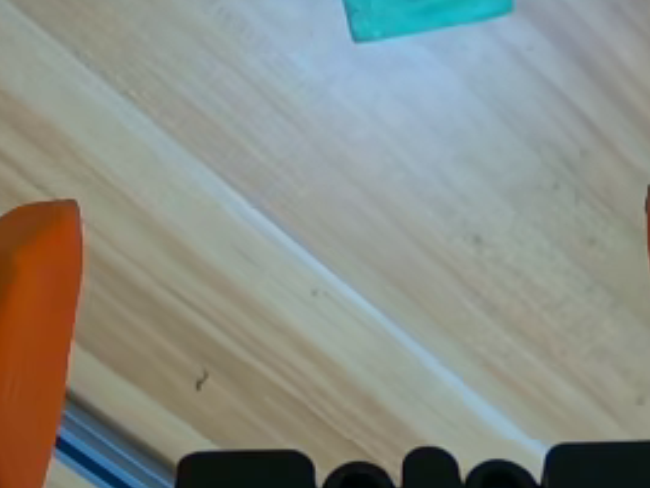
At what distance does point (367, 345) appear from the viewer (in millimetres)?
339

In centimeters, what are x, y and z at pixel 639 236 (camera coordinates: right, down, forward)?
(10.0, -0.3, 30.5)

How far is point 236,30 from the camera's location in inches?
10.95

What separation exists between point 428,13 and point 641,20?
74mm

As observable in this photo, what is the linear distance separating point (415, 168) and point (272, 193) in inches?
1.84

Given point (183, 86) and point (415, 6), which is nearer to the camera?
point (415, 6)

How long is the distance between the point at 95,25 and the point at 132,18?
0.012m

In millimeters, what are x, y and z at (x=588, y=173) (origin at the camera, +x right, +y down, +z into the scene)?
(81, -22, 294)

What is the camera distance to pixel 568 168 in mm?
294

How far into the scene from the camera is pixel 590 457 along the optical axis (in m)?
0.081

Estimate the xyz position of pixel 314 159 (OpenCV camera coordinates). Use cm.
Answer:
(-0.4, -2.7, 30.0)

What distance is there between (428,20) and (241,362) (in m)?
0.162

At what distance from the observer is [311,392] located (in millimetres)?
353

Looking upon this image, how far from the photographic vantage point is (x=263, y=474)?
0.080m

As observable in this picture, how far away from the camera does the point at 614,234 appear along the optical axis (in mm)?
305

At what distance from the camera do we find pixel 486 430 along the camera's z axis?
0.356 m

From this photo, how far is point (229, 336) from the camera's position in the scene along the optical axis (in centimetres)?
34.2

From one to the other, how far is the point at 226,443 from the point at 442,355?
0.093m

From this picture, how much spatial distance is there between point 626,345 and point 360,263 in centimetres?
9.6
